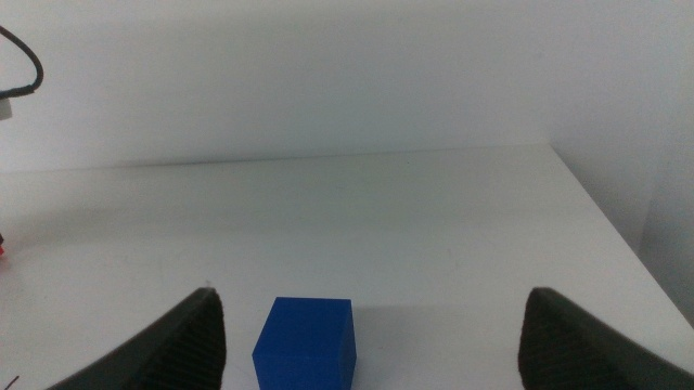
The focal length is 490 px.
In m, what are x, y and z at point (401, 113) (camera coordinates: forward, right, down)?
(0.606, 0.077, -0.104)

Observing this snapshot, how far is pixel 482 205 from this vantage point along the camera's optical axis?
49.6 cm

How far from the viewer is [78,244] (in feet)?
1.623

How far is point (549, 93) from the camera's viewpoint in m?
0.586

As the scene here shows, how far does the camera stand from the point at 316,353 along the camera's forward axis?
274 millimetres

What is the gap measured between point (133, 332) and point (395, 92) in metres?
0.389

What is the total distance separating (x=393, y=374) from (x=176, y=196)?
35.8cm

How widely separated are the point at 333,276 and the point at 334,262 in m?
0.021

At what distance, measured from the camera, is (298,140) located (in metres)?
0.629

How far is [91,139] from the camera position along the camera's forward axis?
64.2 cm

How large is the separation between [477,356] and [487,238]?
0.474ft

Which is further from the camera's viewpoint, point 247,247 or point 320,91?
point 320,91

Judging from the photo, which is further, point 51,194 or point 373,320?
point 51,194

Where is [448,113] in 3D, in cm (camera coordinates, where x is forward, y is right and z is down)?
(60.3, 13.4, -10.4)

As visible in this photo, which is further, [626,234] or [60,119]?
[626,234]

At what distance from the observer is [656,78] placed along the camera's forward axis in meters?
0.572

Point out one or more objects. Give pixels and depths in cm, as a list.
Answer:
- blue cube (306, 341): 28.2 cm

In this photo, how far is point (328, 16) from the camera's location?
21.91 inches
